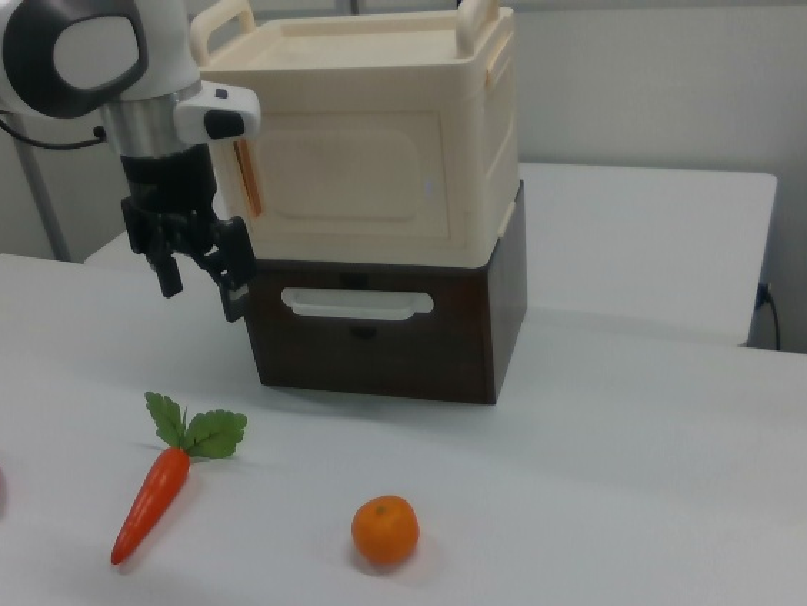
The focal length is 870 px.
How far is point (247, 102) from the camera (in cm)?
72.8
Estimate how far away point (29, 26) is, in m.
0.587
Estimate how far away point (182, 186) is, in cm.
74.2
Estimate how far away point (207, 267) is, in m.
0.782
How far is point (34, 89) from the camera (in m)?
0.603
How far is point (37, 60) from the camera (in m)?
0.593
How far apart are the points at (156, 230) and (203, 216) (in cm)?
5.8
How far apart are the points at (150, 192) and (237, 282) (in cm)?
10.6
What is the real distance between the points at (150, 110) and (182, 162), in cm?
5.3
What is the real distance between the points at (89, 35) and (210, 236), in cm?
22.2
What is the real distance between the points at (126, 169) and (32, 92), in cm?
14.5
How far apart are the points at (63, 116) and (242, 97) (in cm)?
15.9
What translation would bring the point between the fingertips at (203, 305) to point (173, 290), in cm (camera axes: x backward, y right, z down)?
-2.2, -3.4, -1.5
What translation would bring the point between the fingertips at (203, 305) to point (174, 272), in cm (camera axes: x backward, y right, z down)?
-1.7, -3.2, -3.3
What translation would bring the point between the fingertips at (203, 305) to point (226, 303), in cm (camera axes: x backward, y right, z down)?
4.6, 3.0, 0.1
